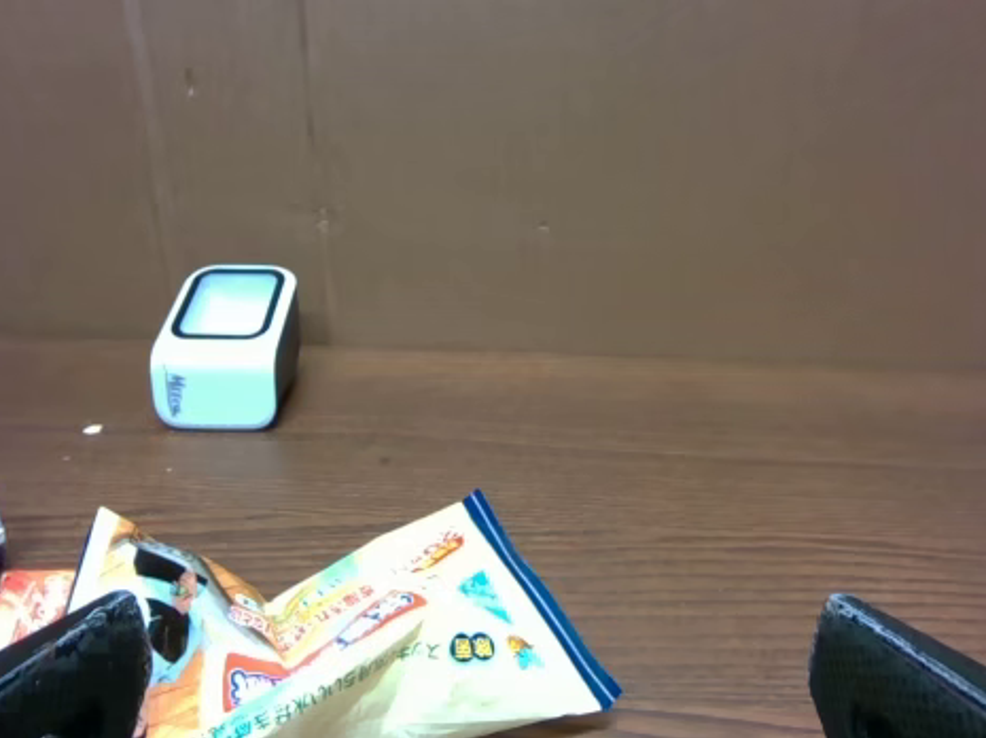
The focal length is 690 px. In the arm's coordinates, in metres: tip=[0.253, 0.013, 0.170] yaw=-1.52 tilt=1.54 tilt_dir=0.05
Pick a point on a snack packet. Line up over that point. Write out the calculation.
Snack packet: at (412, 654)
Going straight down, the gripper lands: below the picture
Gap right in the picture ≈ -0.023 m
Gap up in the picture ≈ 0.122 m
Picture right, in the arm's axes = (cos(yaw), sin(yaw)) = (cos(-1.52), sin(-1.52)) = (0.051, -0.999)
Picture up, in the arm's axes = (-sin(yaw), cos(yaw)) = (0.999, 0.051)
Move = gap right * picture right + gap up * picture up = -0.023 * (0.051, -0.999) + 0.122 * (0.999, 0.051) = (0.121, 0.029) m
Target = tip + move = (0.253, 0.013) + (0.121, 0.029) = (0.374, 0.042) m
Length of the move = sqrt(0.121^2 + 0.029^2) = 0.124 m
Already lined up (within 0.02 m)? 0.124 >= 0.02, so no
